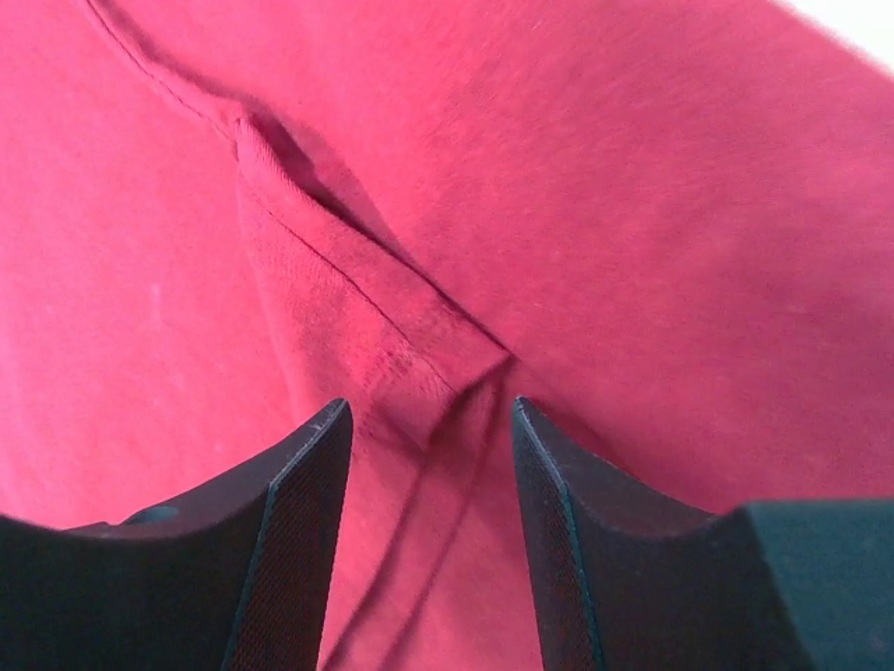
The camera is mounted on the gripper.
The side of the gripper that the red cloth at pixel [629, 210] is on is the right.
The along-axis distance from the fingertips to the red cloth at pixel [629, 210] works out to 0.025 m.
